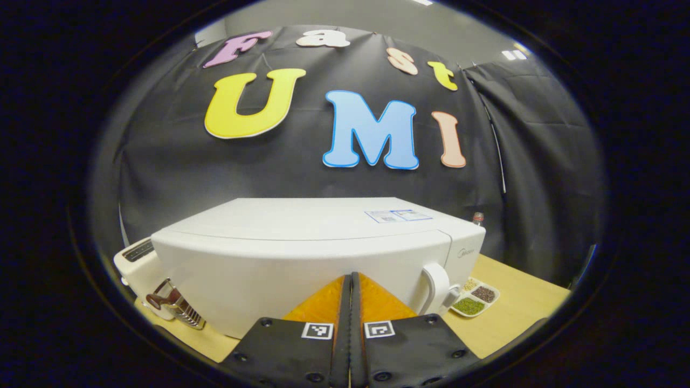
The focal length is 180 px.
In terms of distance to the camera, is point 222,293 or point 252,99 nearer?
point 222,293

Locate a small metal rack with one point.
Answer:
(176, 307)

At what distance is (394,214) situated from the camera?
0.851 feet

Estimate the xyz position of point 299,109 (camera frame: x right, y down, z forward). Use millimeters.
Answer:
(-150, -321, 472)

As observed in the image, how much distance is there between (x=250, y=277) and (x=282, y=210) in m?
0.16

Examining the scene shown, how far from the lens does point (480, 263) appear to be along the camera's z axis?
46.5 cm

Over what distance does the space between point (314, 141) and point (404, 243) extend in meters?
0.45

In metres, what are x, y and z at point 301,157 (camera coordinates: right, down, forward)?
(-0.134, -0.135, 0.493)

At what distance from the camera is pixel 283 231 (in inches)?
6.76

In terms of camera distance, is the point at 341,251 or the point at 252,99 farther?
the point at 252,99

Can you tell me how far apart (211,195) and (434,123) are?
91.1 centimetres

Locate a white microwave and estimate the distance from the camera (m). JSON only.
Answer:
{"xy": [302, 254], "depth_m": 0.128}

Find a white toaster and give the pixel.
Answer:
(135, 258)

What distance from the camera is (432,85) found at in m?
0.64

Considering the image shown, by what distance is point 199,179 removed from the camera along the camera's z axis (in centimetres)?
38.6

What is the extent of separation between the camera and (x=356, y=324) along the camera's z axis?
0.229 feet

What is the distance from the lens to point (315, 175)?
1.679 ft

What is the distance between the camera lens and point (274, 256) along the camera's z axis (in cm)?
12.3

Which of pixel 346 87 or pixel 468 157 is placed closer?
pixel 346 87

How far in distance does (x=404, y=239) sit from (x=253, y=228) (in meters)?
0.16
